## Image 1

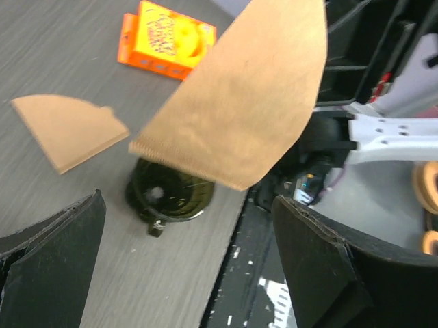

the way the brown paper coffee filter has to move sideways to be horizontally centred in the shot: right.
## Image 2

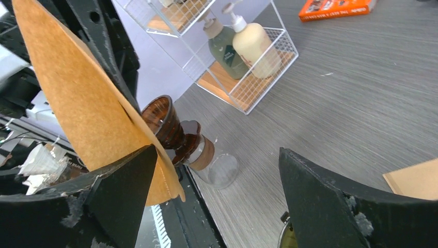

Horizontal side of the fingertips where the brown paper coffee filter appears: left
